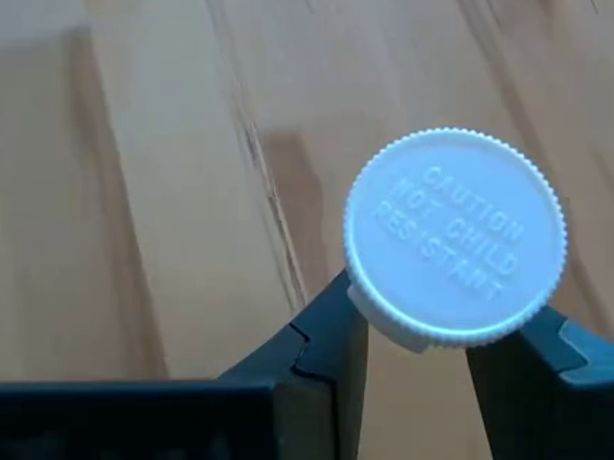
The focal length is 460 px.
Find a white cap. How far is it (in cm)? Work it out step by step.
Location: (457, 232)
Edge pixels: (344, 247), (564, 227)
Apparent span = √((564 - 344)² + (247 - 227)²) = 221 px
Physical span ≈ 2.8 cm
Depth = focal length × physical span / apparent span = 460 × 2.8 / 221 = 5.8 cm
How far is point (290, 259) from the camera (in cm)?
14.2
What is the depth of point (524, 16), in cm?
16.7
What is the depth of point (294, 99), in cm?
15.5
